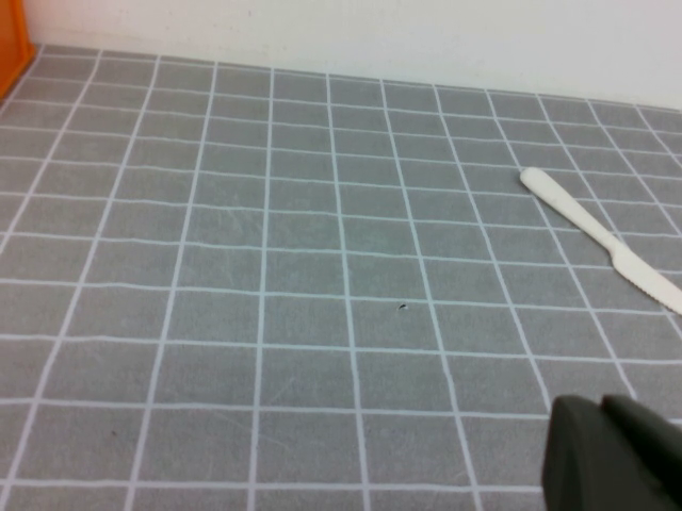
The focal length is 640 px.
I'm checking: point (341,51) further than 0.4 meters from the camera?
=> Yep
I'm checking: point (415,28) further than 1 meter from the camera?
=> Nope
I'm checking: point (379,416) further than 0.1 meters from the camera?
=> Yep
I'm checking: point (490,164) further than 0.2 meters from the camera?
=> Yep
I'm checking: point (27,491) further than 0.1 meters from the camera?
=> Yep
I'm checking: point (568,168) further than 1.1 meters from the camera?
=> Nope
